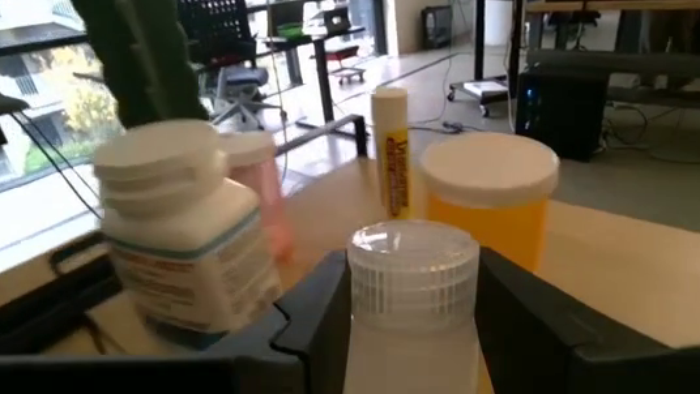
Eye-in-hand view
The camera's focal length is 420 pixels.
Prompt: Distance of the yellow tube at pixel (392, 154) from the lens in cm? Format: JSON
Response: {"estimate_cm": 20}

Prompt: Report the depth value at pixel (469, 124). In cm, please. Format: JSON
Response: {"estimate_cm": 300}

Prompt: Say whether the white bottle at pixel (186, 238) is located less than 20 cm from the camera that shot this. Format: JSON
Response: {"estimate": true}

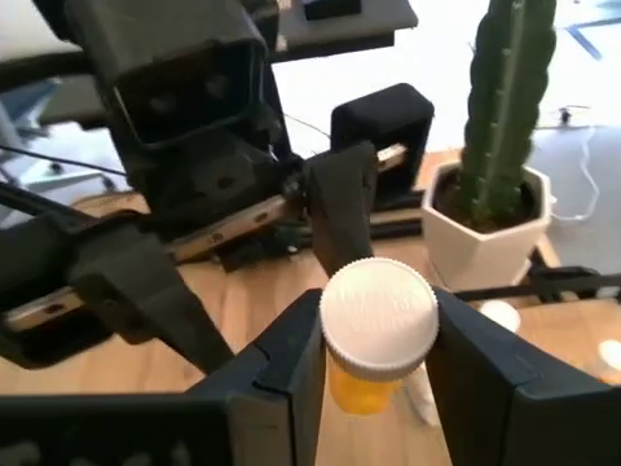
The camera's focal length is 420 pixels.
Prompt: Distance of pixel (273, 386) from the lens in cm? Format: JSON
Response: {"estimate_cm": 6}

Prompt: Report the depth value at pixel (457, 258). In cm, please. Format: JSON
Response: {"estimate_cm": 45}

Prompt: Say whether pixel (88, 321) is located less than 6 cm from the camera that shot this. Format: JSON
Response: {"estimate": false}

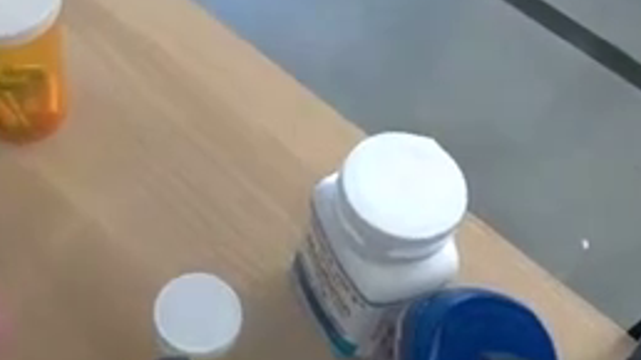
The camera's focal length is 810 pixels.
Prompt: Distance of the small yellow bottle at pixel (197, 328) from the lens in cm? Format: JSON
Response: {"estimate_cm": 23}

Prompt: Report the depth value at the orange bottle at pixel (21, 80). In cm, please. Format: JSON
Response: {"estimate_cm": 31}

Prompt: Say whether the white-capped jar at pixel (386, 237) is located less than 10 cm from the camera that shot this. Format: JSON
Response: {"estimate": false}

